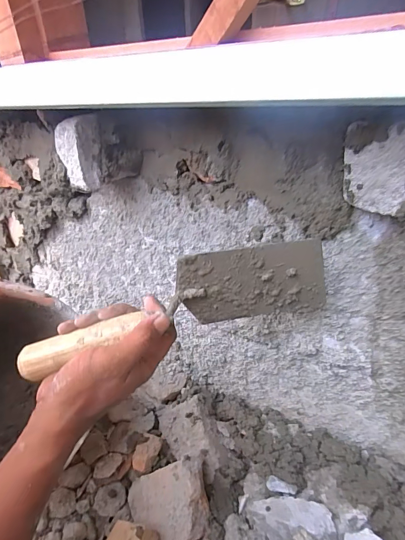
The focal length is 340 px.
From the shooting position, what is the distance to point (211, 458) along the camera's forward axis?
0.456 metres

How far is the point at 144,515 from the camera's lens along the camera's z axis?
1.398 feet

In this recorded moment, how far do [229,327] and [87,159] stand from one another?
26.5 cm

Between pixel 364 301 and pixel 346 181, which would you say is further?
pixel 364 301

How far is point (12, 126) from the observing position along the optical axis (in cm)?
44.9

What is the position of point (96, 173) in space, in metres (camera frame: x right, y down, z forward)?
(-0.115, -0.104, 0.371)

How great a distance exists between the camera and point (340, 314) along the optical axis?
0.363m

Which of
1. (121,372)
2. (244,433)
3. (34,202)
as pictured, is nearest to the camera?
(121,372)

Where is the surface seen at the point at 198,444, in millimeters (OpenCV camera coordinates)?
(-6, 236, 463)

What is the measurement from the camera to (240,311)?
359mm

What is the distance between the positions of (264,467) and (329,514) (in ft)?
0.280

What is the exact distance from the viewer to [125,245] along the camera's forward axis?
47.9 cm

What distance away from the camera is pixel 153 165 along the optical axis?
0.394 m

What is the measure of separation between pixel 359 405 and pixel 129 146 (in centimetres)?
40.7

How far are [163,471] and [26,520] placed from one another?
0.698 feet

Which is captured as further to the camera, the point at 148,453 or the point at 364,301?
the point at 148,453

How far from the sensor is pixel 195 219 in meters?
0.399

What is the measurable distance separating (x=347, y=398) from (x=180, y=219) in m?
0.296

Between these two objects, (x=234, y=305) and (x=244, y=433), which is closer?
(x=234, y=305)

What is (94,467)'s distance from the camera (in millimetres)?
490

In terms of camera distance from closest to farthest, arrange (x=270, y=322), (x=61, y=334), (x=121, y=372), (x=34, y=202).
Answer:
(x=121, y=372), (x=61, y=334), (x=270, y=322), (x=34, y=202)

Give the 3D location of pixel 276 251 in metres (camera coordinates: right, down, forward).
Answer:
(0.066, -0.016, 0.307)

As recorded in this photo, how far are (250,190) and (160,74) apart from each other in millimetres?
143
